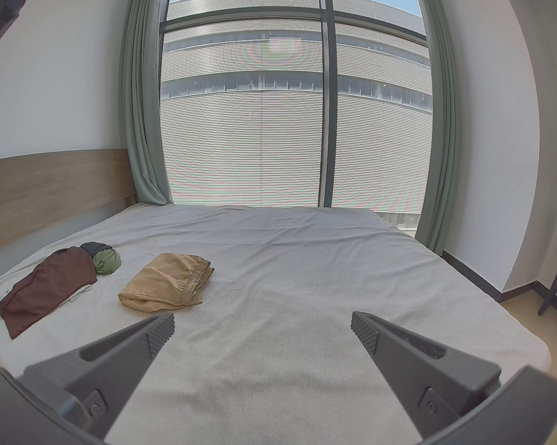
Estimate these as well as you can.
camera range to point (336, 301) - 49.4 cm
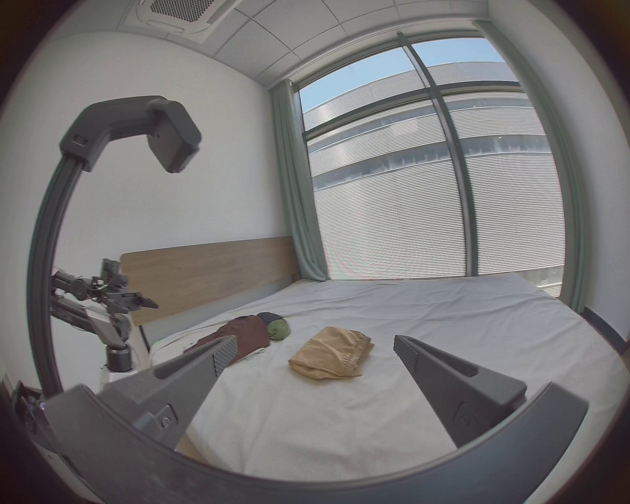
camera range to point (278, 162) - 177.1 cm
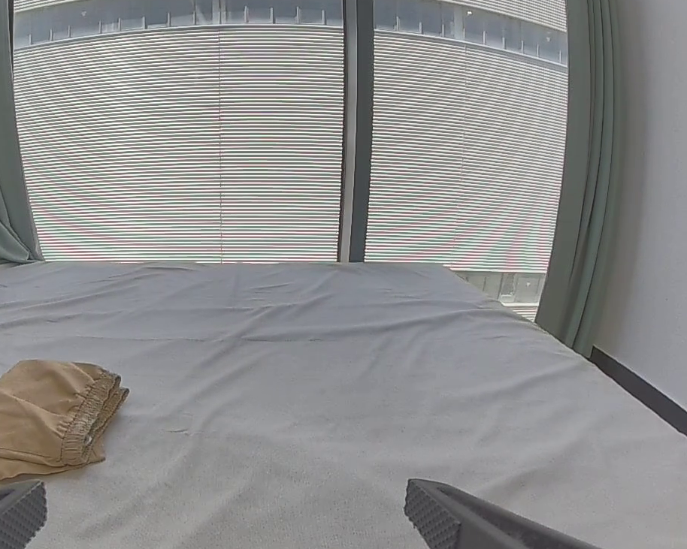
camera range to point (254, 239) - 156.2 cm
